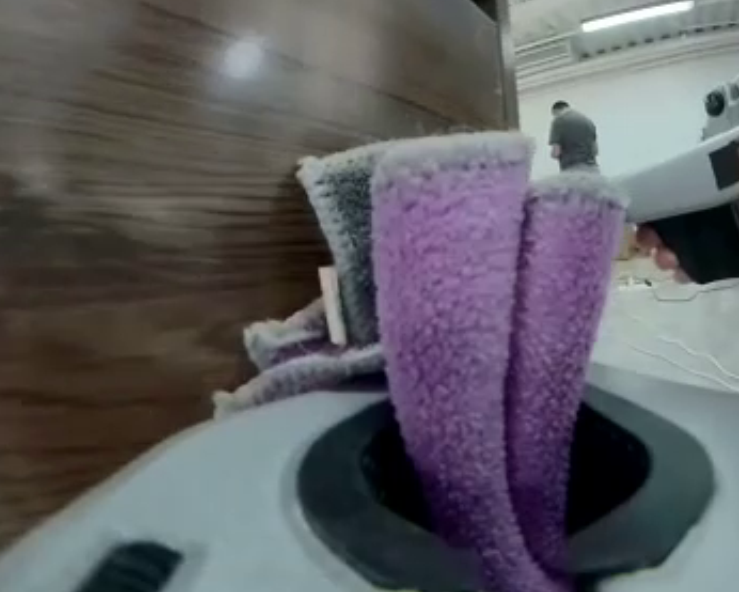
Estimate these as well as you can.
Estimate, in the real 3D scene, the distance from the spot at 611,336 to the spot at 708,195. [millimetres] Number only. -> 1441
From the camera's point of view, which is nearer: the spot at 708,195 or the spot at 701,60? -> spot at 708,195
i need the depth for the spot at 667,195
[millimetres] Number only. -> 104
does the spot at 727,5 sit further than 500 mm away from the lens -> yes
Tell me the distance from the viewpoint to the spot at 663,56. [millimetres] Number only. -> 2107
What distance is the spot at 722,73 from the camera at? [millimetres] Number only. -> 1670
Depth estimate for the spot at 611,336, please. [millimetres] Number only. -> 1197
